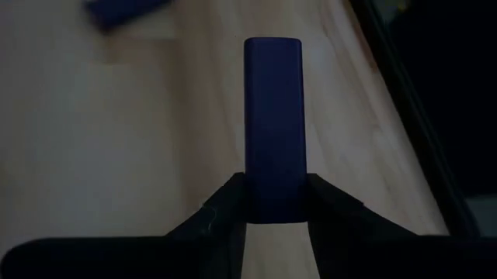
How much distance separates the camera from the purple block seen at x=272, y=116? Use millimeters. 99mm.
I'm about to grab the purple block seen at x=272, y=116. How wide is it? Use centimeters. 2.3cm.
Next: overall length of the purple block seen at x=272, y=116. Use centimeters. 7.4cm.
